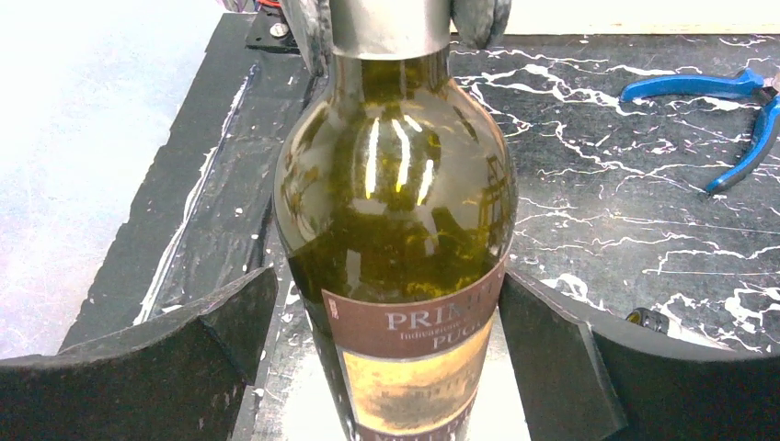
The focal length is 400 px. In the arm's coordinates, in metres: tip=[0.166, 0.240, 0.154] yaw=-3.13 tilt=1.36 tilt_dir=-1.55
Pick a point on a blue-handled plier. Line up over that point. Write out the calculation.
Blue-handled plier: at (749, 86)
Where the gripper would land: (385, 275)
Error right in the picture ≈ 0.307 m
Error up in the picture ≈ 0.205 m
Picture right, in the arm's axes = (cos(yaw), sin(yaw)) = (cos(-3.13), sin(-3.13)) = (-1.000, -0.012)
Picture up, in the arm's axes = (-sin(yaw), cos(yaw)) = (0.012, -1.000)
Move = error right × picture right + error up × picture up = 0.307 × (-1.000, -0.012) + 0.205 × (0.012, -1.000) = (-0.305, -0.209) m
Goal = tip + move = (0.166, 0.240) + (-0.305, -0.209) = (-0.139, 0.031) m
Distance to move = √((-0.305)² + (-0.209)²) = 0.370 m
Lined up before the move (within 0.02 m)? 0.370 ≥ 0.02, so no
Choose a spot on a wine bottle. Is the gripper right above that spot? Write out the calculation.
Wine bottle: at (396, 199)
Where the gripper would land: (385, 275)
Error right in the picture ≈ 0.005 m
Error up in the picture ≈ -0.006 m (measured parallel to the ground, though from here the point appears above the landing spot)
Picture right, in the arm's axes = (cos(yaw), sin(yaw)) = (cos(-3.13), sin(-3.13)) = (-1.000, -0.012)
Picture up, in the arm's axes = (-sin(yaw), cos(yaw)) = (0.012, -1.000)
Move = error right × picture right + error up × picture up = 0.005 × (-1.000, -0.012) + (-0.006) × (0.012, -1.000) = (-0.005, 0.006) m
Goal = tip + move = (0.166, 0.240) + (-0.005, 0.006) = (0.161, 0.246) m
Distance to move = √((-0.005)² + 0.006²) = 0.008 m
Lined up (within 0.02 m)? 0.008 < 0.02, so yes
